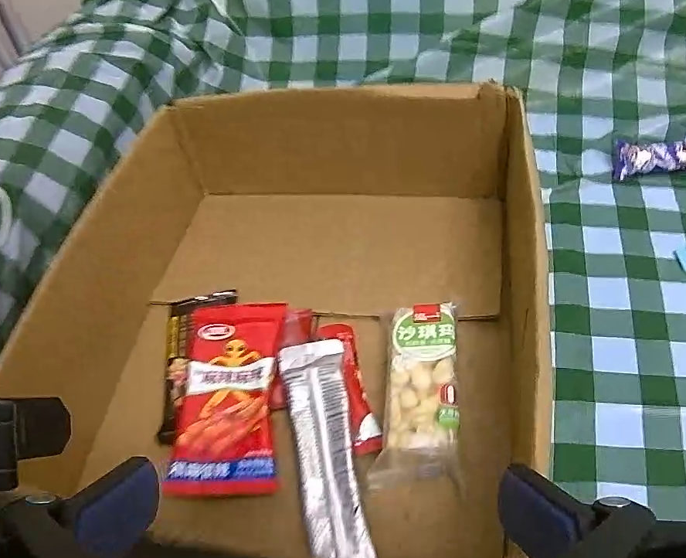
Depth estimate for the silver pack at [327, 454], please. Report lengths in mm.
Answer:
From the viewpoint of this photo, the silver pack at [327, 454] is 297 mm away.
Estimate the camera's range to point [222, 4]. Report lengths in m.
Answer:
From the viewpoint of this photo, point [222, 4] is 0.629 m away.
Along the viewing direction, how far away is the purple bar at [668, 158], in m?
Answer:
The purple bar at [668, 158] appears at a camera distance of 0.460 m.
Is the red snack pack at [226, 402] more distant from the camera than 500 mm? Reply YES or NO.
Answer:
NO.
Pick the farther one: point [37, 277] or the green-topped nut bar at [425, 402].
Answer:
For point [37, 277] versus the green-topped nut bar at [425, 402], the deeper object is point [37, 277].
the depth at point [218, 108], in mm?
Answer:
From the lens, point [218, 108] is about 437 mm away.
